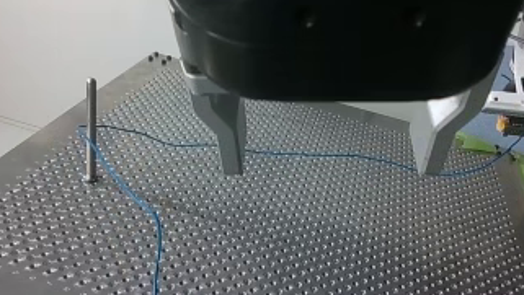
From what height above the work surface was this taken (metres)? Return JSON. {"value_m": 0.463}
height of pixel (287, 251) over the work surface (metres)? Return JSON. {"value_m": 0.000}
